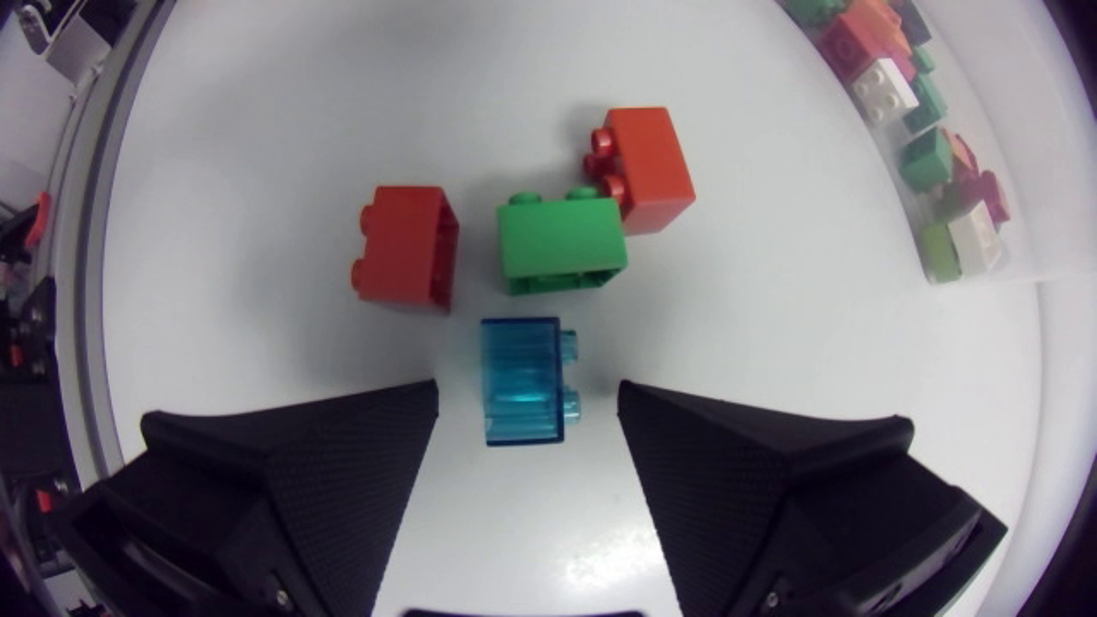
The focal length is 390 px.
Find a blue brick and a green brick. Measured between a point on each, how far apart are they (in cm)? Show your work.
Blue brick: at (521, 381), depth ≈ 9.3 cm
Green brick: at (561, 245), depth ≈ 9.6 cm
Gap across the image ≈ 3.4 cm
Depth gap = 9.6 − 9.3 = 0.3 cm
Total distance = √(gap across the image² + depth gap²) = √(3.4² + 0.3²) = 3.4 cm
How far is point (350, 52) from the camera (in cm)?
14.0
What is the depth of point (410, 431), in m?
0.091
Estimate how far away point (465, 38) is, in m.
0.142
